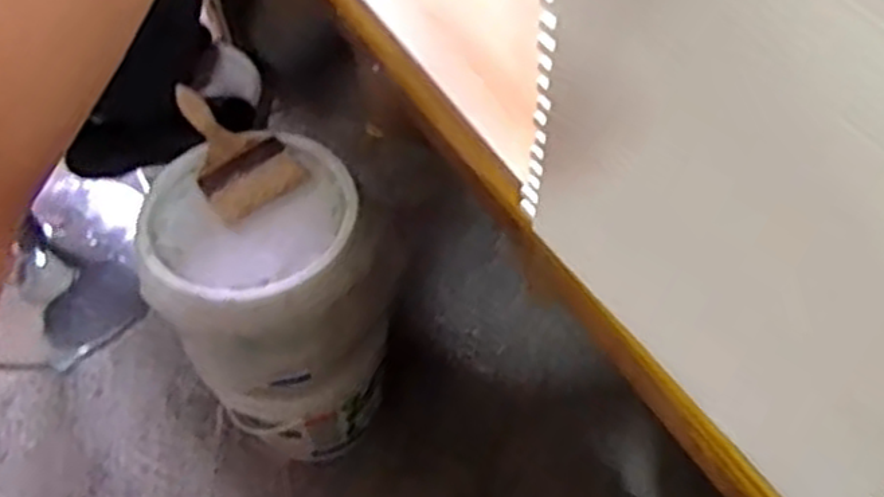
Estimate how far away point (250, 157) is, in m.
1.063
